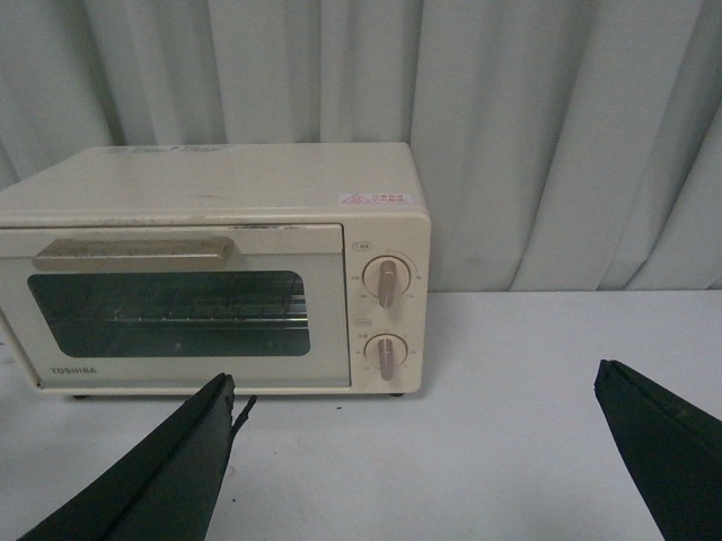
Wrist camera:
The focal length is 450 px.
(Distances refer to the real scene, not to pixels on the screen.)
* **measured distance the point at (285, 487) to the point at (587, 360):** 13.7 inches
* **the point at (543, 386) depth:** 18.2 inches
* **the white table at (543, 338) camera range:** 20.8 inches
